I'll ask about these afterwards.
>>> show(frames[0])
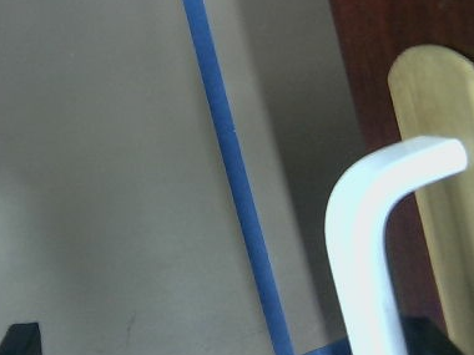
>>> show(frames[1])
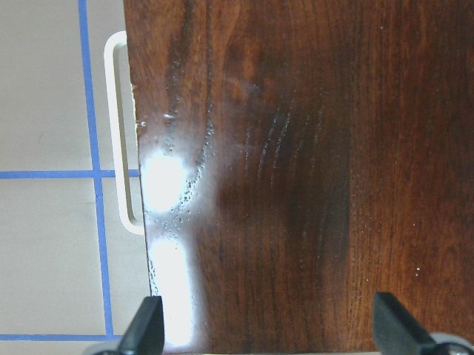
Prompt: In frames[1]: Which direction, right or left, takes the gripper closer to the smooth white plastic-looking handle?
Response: Left

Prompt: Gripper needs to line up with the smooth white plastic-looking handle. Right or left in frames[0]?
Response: Right

